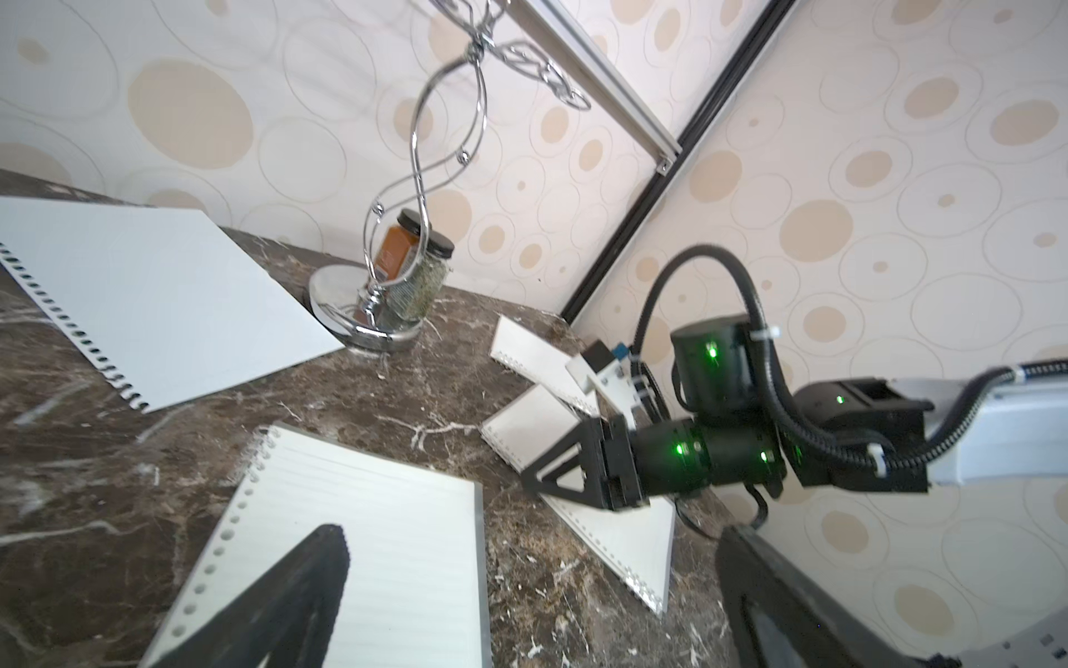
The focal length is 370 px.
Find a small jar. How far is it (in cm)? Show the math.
Position in the image: (409, 300)
Edges: (397, 315), (451, 241)
Size in pixels = √((451 − 397)² + (315 − 241)²) = 92 px
True size ≈ 11.2 cm
Depth = focal length × true size / size in pixels = 370 × 11.2 / 92 = 45.0 cm
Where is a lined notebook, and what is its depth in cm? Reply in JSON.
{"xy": [413, 615], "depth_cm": 25.3}
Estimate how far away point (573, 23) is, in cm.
52.2
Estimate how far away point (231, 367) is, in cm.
31.9
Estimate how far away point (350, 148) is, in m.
0.526
